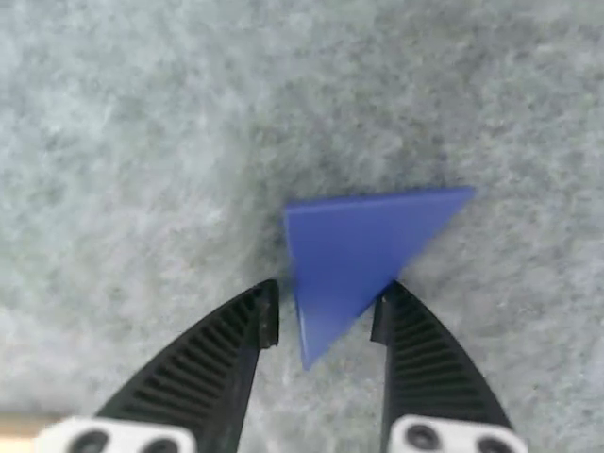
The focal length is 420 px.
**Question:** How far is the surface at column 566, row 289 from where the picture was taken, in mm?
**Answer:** 121

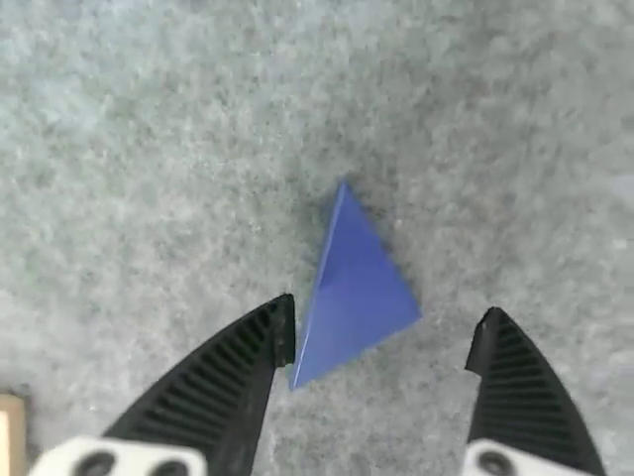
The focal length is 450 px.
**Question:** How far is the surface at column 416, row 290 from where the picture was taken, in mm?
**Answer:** 143

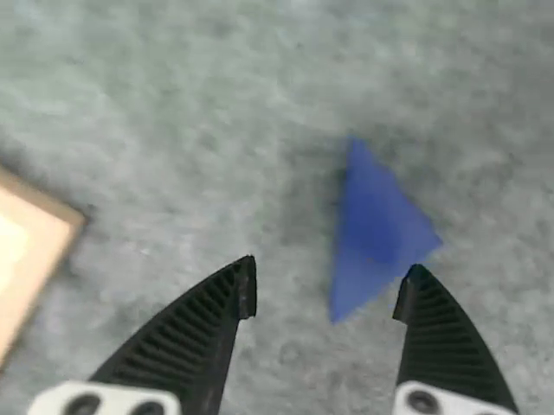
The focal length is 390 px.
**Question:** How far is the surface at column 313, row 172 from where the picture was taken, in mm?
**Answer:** 127

